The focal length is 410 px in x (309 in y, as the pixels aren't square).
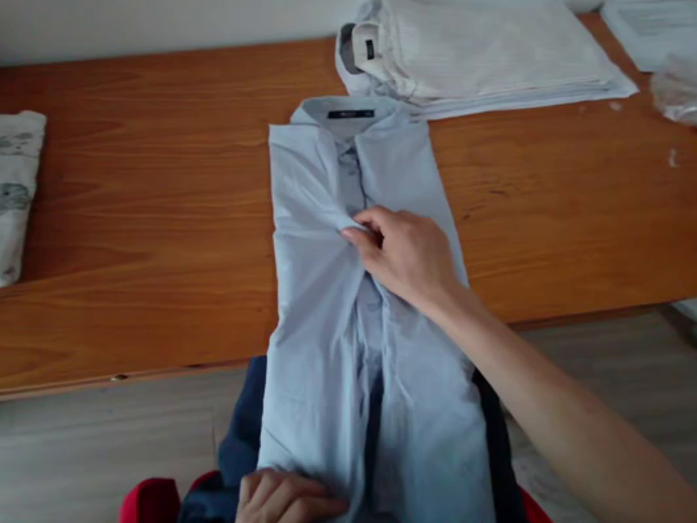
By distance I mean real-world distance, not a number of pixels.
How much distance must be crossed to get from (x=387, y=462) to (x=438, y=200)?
359 mm

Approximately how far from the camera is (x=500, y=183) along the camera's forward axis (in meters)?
0.484

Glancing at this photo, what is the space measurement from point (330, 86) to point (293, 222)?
297 mm

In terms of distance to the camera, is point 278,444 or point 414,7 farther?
point 414,7

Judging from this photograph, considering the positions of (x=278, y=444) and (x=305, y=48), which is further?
(x=305, y=48)

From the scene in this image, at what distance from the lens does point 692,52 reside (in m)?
0.502

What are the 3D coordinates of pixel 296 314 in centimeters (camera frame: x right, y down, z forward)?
(-5.1, 6.4, 39.1)

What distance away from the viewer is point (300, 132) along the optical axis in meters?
0.474

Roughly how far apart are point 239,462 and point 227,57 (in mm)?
698

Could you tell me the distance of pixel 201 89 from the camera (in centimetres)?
52.9

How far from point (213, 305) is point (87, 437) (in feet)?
2.473

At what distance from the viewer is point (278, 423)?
41.4 cm

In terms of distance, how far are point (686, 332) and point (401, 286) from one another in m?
0.913

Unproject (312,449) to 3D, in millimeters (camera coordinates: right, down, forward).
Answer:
(-36, 233, 410)

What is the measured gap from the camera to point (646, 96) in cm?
54.0

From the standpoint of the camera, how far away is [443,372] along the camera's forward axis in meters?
0.409

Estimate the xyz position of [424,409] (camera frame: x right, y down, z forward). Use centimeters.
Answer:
(7.2, 18.9, 42.4)

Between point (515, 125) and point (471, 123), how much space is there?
59 millimetres

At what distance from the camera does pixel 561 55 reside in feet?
1.746

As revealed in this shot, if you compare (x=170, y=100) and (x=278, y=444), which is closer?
(x=278, y=444)

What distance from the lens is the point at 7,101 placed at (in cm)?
51.6
